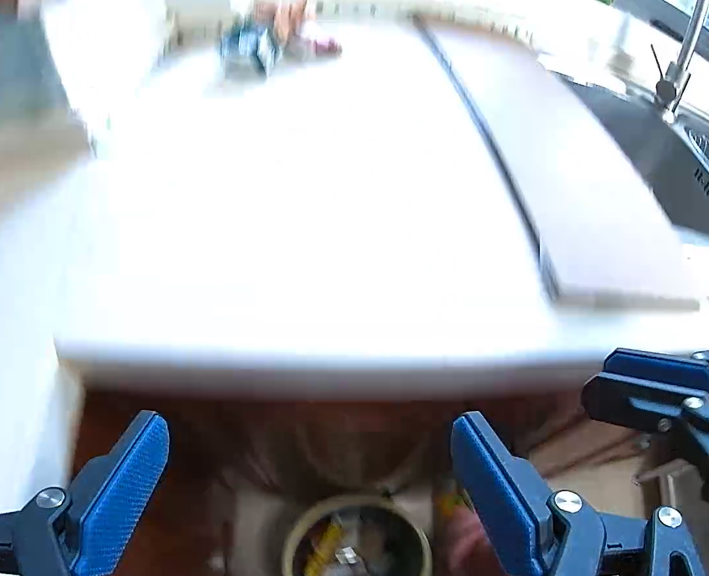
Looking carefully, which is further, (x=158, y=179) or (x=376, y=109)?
(x=376, y=109)

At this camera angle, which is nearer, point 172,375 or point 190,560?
point 172,375

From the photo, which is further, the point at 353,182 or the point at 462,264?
the point at 353,182

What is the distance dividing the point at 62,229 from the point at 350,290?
7.53 inches

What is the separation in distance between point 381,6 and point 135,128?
42.2cm

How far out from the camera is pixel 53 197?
0.228m

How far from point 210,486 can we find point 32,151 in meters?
0.508

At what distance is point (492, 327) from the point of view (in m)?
0.188

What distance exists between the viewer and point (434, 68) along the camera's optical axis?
38.0 centimetres

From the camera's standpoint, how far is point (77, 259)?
19.5 cm

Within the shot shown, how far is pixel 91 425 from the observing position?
0.186 metres

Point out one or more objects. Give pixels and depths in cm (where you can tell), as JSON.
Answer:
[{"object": "yellow packet", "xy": [322, 547], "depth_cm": 69.3}, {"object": "round bin", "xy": [288, 572], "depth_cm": 52.6}, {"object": "tap", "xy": [689, 44]}, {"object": "steel sink", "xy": [698, 181]}, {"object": "white countertop", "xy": [306, 233], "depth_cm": 21.5}, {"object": "pale board", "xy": [567, 162], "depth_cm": 27.8}]

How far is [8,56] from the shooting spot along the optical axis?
0.578 ft

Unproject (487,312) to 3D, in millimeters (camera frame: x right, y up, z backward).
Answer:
(67, -12, -193)

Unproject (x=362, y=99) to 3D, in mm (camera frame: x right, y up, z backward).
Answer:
(11, 160, -316)

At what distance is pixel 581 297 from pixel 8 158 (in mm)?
439

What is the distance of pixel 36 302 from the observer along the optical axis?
0.175 m

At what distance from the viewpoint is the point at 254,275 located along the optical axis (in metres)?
0.196
